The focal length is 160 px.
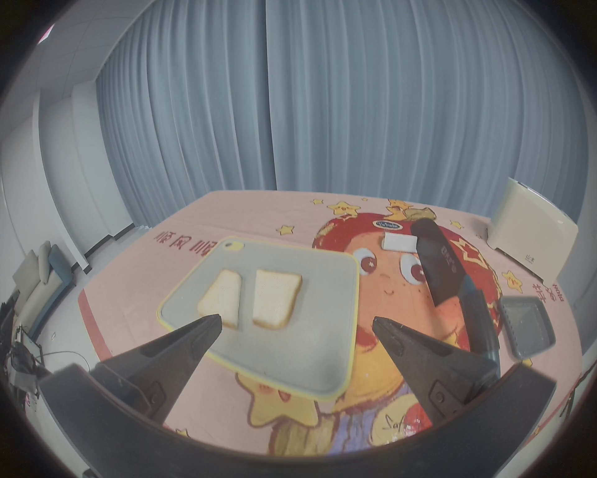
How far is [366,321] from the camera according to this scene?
0.165m

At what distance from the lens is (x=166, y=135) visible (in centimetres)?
103.1

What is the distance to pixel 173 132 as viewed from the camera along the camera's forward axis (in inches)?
39.52

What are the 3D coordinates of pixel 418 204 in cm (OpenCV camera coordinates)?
(36.0, -10.3, 40.9)

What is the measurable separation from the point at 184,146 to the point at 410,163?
64.88 inches

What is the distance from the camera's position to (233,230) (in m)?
0.343

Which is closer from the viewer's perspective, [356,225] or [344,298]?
[344,298]

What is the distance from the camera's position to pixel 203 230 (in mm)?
353

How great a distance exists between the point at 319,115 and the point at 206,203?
29.26 inches

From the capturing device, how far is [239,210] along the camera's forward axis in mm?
427

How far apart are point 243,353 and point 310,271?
13.6 cm

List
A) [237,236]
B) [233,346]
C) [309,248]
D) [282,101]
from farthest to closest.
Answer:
[282,101]
[237,236]
[309,248]
[233,346]

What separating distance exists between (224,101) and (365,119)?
0.878 m

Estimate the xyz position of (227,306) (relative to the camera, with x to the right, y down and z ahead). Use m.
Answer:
(-0.086, 0.082, 0.179)

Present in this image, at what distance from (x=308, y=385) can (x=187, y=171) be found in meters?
1.627

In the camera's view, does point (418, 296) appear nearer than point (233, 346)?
No

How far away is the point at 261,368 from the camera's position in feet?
0.422

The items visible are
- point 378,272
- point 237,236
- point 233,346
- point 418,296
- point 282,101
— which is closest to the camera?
point 233,346

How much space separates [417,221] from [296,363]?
0.930ft

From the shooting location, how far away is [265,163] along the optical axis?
0.964 metres

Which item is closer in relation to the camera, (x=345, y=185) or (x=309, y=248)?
(x=309, y=248)

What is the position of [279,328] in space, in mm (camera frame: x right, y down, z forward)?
(-20, 98, 163)

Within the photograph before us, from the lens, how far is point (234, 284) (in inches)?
8.14
